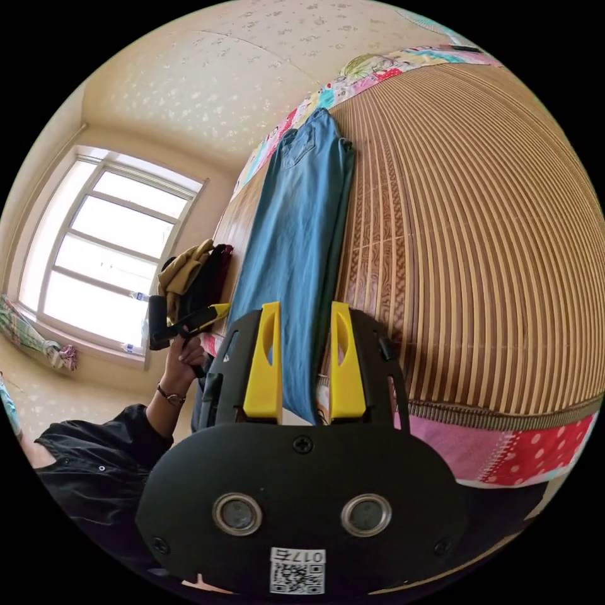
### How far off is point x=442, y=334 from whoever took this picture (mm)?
103 millimetres

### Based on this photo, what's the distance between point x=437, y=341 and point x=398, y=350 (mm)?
32 millimetres

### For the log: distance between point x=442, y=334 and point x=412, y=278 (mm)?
54 millimetres

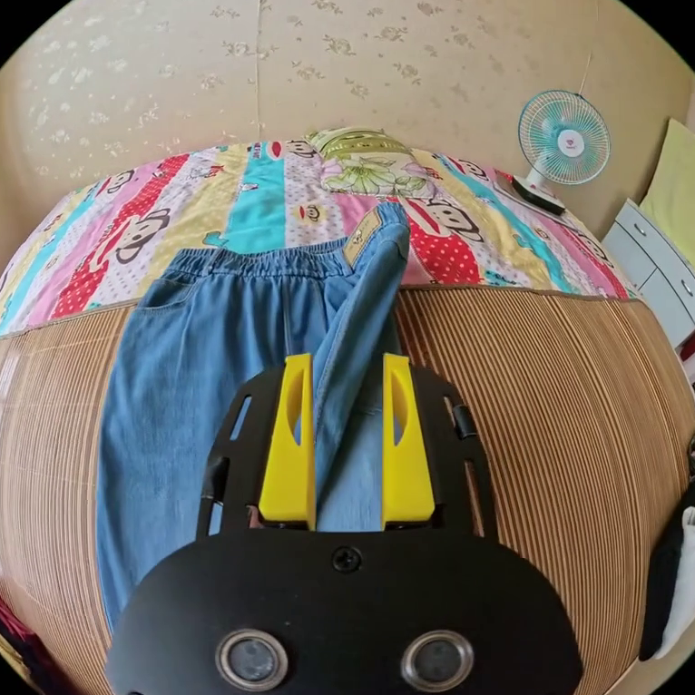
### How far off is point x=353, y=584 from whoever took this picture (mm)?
37 millimetres

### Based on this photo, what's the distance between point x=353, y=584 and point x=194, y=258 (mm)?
362 millimetres

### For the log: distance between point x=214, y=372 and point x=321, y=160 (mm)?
688 millimetres

